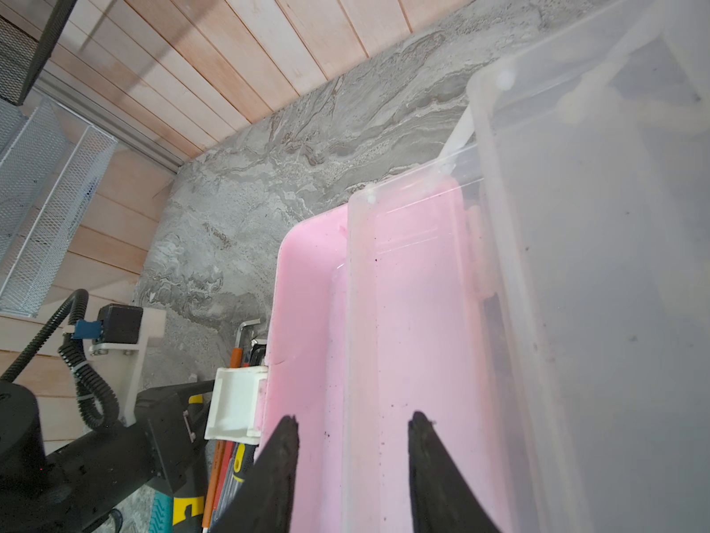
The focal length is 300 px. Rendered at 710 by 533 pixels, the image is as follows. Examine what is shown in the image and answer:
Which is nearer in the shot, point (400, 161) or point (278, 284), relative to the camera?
point (278, 284)

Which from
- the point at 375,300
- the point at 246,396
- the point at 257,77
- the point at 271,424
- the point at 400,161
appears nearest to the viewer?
the point at 375,300

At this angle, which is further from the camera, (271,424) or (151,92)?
(151,92)

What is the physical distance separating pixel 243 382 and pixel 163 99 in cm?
59.6

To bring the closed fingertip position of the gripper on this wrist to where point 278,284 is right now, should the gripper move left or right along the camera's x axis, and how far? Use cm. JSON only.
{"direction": "left", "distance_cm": 6.0}

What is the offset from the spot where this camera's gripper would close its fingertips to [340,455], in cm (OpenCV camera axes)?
(-0.8, 9.3, 14.6)

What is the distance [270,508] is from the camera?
63 mm

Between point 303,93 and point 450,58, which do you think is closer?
point 450,58

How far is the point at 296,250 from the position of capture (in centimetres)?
26.5

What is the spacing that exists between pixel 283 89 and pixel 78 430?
0.73 m

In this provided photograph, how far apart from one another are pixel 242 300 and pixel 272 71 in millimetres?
358

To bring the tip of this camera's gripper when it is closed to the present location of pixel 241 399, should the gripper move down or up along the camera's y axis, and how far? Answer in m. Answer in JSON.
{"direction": "down", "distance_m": 0.048}

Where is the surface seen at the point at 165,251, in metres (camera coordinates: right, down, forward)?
(-0.374, -0.028, 0.576)

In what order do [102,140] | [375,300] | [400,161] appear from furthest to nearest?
[102,140]
[400,161]
[375,300]

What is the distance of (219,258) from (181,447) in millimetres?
267

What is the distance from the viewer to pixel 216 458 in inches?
12.22

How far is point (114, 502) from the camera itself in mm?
217

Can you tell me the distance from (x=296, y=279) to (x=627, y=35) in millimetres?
233

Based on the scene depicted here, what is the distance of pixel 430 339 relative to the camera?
155 mm

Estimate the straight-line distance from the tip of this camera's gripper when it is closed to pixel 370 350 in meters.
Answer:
0.07

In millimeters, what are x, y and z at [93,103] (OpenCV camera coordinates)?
(-539, -315, 591)

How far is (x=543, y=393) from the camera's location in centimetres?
8.0

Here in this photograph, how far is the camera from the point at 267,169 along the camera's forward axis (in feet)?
1.50

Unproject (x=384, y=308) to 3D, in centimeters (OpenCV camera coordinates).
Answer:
(1.6, 2.3, 17.3)

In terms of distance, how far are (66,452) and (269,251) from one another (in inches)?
9.73

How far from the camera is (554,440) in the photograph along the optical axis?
7.8 centimetres

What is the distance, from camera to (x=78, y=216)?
0.52m
